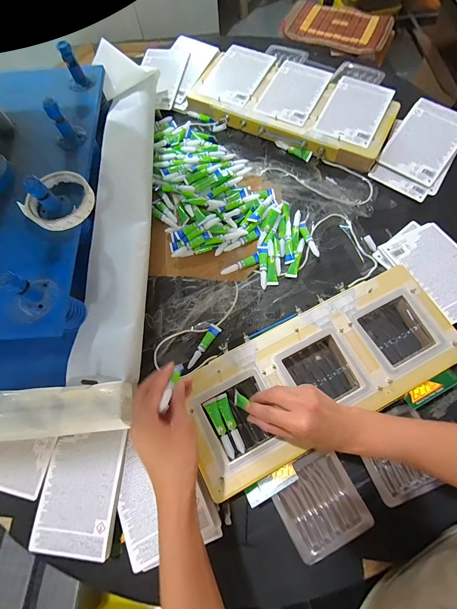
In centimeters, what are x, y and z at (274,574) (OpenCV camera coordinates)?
(6.0, 35.6, 37.2)

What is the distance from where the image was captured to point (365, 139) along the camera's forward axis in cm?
55.2

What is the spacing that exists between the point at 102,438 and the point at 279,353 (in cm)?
28.9

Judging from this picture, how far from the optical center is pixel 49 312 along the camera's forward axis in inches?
13.66

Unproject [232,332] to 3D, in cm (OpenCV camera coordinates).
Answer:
(0.7, 4.7, 47.9)

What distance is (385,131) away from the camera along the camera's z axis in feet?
1.829

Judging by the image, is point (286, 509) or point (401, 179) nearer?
point (286, 509)

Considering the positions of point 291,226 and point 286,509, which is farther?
point 291,226

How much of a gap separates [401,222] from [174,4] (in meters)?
2.155

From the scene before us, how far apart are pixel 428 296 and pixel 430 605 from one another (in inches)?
14.94

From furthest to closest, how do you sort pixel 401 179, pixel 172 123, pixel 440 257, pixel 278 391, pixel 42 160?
pixel 172 123
pixel 401 179
pixel 440 257
pixel 42 160
pixel 278 391

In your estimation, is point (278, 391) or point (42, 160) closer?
point (278, 391)

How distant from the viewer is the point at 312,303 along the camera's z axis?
0.485 m

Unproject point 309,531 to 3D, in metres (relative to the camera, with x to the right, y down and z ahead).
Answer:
(0.106, 0.296, 0.368)

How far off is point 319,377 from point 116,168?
1.510 feet

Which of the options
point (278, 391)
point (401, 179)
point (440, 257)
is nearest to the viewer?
point (278, 391)

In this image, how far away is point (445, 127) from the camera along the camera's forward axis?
563mm

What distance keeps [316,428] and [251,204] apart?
1.280 ft

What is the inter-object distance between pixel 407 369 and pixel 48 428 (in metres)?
0.507

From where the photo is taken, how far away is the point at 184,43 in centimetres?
69.1

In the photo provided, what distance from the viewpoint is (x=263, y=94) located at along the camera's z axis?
1.980ft

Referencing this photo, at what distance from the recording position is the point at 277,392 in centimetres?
34.3

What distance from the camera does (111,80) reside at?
526 millimetres
